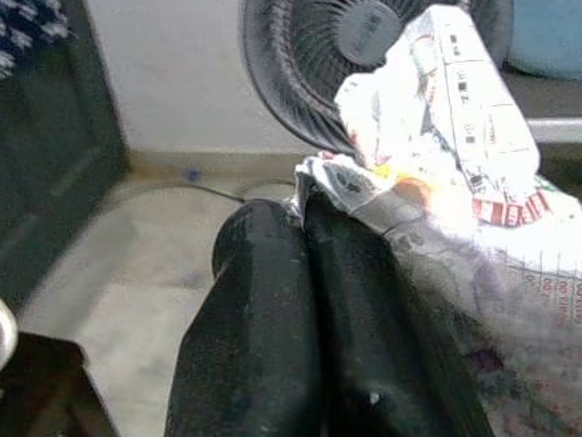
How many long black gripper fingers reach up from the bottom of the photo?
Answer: There are two black gripper fingers.
please estimate depth for pixel (156, 368)
In cm, please. No need to be exact. Don't use digits.
Answer: one hundred one centimetres
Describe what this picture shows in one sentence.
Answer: A black gripper is at a crumpled sheet of printed paper, with a dark fan, a pale wall and a light floor behind it.
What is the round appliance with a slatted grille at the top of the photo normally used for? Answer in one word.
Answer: Cooling
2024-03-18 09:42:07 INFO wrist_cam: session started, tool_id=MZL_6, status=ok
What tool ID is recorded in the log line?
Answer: The tool ID recorded is MZL_6.
